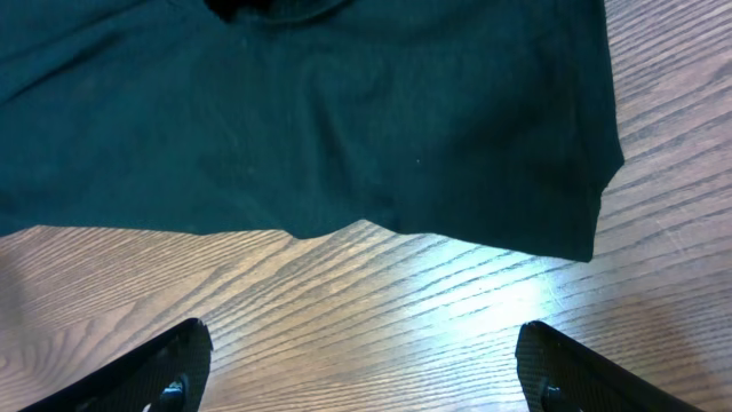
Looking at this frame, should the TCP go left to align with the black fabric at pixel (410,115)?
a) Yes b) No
b
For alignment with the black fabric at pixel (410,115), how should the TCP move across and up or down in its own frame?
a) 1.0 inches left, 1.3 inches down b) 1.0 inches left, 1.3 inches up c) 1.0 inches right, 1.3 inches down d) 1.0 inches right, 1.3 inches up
d
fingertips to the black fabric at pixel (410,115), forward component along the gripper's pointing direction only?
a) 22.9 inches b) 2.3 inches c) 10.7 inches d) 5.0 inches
d
